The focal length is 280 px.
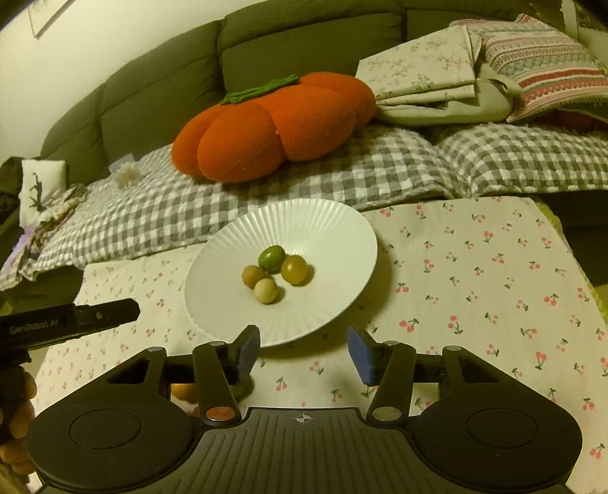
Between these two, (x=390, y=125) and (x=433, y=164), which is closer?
(x=433, y=164)

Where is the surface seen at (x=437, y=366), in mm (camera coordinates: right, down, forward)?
(43, 34, 80)

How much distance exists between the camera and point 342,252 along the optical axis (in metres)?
0.29

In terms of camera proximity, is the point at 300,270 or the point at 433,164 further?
the point at 433,164

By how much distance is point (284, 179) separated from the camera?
1.292ft

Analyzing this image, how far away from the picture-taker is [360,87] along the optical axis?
0.38 meters

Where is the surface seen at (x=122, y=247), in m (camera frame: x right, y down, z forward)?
(-0.329, -0.028, 0.438)

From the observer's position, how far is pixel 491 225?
27.9cm

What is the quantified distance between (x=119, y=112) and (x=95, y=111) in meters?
0.18

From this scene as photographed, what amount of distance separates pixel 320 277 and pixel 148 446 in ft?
0.85

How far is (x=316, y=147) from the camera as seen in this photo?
1.159ft

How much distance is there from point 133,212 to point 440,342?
1.666 feet

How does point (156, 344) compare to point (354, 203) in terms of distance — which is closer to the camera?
point (156, 344)

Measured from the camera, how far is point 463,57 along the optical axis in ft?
1.15

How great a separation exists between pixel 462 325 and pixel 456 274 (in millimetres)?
61

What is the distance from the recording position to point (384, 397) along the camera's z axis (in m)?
0.06

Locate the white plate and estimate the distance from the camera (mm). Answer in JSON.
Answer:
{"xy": [315, 228], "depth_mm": 333}

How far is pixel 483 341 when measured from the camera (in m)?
0.20

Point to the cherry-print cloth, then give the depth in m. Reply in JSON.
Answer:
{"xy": [475, 274], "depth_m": 0.249}
